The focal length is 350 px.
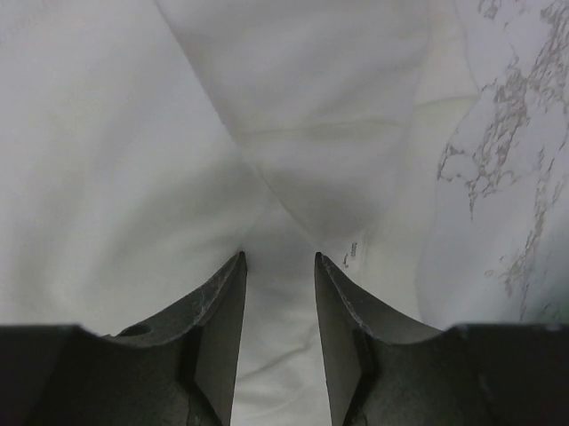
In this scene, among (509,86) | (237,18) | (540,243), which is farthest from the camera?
(540,243)

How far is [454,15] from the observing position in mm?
151

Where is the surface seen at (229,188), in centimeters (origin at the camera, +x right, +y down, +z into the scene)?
(-2.2, -1.0, 14.3)

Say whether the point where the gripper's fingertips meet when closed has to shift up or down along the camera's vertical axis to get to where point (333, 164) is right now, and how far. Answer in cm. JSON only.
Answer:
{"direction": "up", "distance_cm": 4.2}

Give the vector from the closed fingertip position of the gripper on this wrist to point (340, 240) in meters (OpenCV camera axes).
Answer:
(0.030, -0.008, 0.020)

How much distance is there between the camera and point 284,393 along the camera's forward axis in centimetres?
18.7

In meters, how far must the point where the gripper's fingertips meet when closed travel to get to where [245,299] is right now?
0.03

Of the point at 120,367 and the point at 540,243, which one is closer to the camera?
the point at 120,367

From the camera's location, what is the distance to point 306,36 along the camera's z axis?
0.444 feet

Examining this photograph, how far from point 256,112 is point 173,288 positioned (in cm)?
8.4

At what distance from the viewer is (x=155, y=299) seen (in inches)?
5.95

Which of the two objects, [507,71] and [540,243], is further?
[540,243]

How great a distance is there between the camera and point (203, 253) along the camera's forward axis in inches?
5.97

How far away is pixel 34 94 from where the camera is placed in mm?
116

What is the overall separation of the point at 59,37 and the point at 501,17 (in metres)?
0.18

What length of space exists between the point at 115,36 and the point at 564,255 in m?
0.28

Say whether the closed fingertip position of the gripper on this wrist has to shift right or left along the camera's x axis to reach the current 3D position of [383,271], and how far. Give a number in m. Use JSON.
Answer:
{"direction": "right", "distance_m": 0.055}

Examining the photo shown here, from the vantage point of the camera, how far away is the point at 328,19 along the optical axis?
0.14 m

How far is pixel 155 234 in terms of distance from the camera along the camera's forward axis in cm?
14.3

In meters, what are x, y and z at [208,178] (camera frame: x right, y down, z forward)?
(-0.030, -0.014, 0.140)

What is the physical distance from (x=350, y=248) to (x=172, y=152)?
0.309ft

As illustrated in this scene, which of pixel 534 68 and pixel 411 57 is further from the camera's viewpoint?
pixel 534 68

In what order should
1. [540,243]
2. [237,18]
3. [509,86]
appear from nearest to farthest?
[237,18], [509,86], [540,243]

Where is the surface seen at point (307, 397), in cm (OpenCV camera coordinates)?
(1.4, 10.2, 19.2)

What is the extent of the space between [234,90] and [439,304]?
16.5 centimetres

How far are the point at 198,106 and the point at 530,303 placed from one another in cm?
24.2

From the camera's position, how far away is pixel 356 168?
15.7 centimetres
